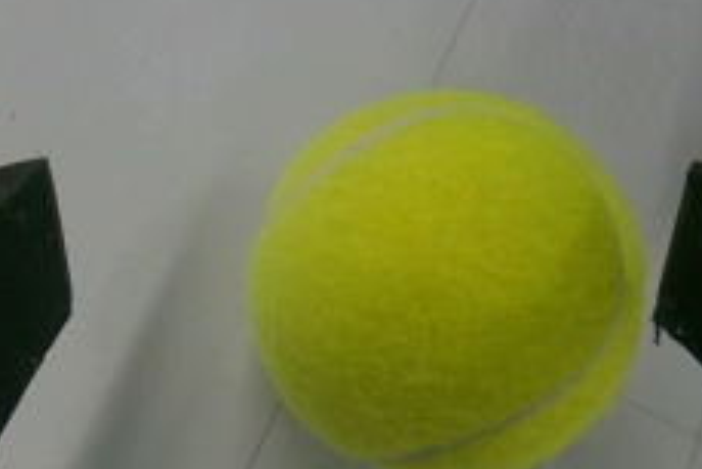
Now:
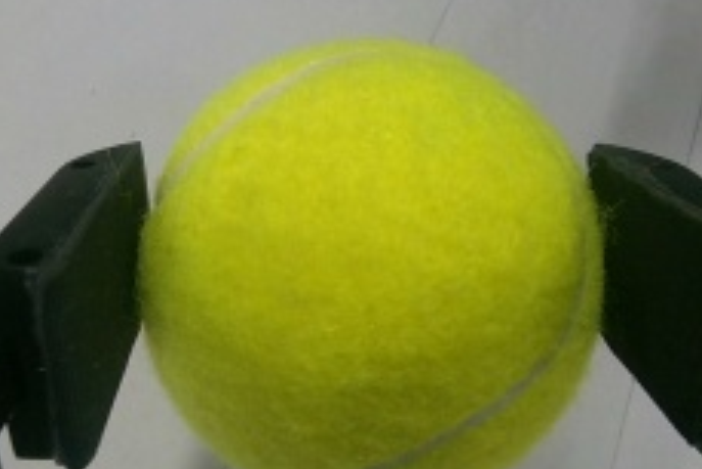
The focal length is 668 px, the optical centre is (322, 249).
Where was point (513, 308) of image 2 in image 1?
moved
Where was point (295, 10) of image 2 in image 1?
[281, 3]
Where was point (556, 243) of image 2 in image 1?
moved
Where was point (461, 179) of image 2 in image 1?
moved
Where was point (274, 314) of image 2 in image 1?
moved
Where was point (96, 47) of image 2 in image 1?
[20, 53]
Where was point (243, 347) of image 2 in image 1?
moved
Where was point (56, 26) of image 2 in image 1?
out of view
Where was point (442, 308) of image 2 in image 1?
moved
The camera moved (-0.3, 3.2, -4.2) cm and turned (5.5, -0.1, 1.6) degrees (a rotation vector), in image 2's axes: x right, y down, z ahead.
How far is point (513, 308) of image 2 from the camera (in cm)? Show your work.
Match in image 1: it moved, so can't triangulate
Depth by eye ≈ 6.8 cm
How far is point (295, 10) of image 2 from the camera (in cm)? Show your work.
Match in image 1: (281, 3)
Lens distortion: small
Without the rotation = (281, 3) rotated by (-5.5, 0.1, -1.6) degrees = (278, 75)
Disparity in y = 75 - 10 = 65 px
Pixels from centre = 75 - 249 = -174 px
Depth = (focal length * move down - pixels from centre * move ahead) / disparity = (668 * 3.2 - (-174) * (-4.2)) / 65 = (2137.6 - 730.8) / 65 = 1406.8 / 65 = 21.6 cm
